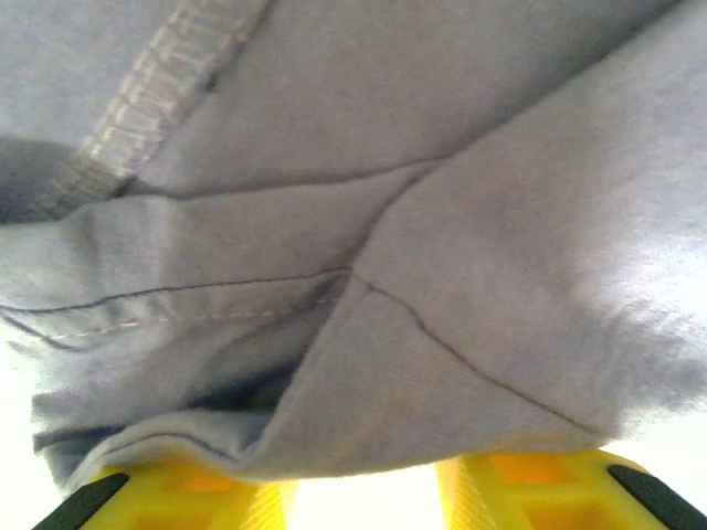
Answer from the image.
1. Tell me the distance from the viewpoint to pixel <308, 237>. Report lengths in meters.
0.066 m.
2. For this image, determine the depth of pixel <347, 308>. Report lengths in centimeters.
7.0 cm.
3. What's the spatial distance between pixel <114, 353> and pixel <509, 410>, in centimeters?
6.7 cm.
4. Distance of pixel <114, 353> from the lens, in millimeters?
75 mm.
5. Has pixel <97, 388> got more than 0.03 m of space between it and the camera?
Yes.
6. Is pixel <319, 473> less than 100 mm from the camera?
Yes.
